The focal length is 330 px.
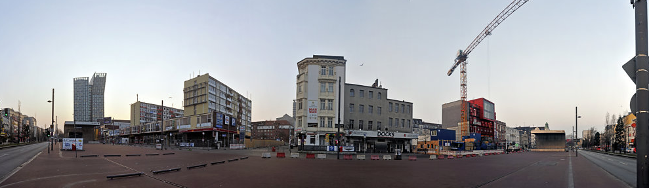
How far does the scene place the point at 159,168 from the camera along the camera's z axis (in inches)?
807

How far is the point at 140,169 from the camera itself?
64.9ft

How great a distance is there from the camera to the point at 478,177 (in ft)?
57.4

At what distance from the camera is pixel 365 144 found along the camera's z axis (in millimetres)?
58664

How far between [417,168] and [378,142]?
36719 millimetres

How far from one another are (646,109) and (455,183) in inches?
366

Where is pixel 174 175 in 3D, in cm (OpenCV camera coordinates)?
(-746, 407, 1664)

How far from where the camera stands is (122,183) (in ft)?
44.7

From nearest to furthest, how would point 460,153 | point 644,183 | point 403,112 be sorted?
1. point 644,183
2. point 460,153
3. point 403,112

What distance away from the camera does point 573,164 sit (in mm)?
30573

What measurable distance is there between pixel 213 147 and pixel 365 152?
30252 mm

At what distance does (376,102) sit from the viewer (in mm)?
61600

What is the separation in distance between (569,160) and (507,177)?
26.9 meters

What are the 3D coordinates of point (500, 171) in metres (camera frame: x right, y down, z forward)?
(11.08, 4.92, 20.85)

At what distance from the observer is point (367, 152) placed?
5585cm

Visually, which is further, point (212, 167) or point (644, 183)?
point (212, 167)

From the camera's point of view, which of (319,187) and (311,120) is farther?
(311,120)

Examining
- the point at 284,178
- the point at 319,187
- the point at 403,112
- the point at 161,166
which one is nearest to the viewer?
the point at 319,187

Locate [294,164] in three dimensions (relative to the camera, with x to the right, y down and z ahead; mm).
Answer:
(-2350, 5533, 26057)

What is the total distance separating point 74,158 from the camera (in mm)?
29985

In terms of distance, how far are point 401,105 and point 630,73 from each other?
2317 inches

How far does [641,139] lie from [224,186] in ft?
41.4

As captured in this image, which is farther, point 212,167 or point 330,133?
point 330,133
